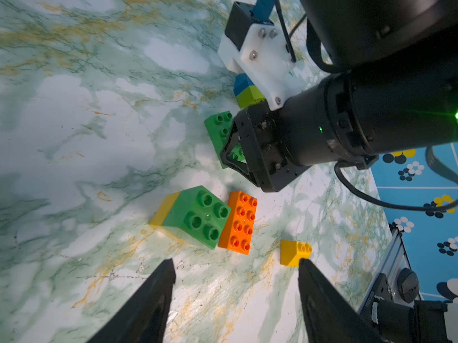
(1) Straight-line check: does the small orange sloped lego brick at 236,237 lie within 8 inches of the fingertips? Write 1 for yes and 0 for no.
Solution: 1
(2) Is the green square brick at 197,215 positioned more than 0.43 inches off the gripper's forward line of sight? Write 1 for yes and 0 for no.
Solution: 1
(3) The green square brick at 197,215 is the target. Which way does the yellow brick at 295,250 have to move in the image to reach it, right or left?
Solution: left
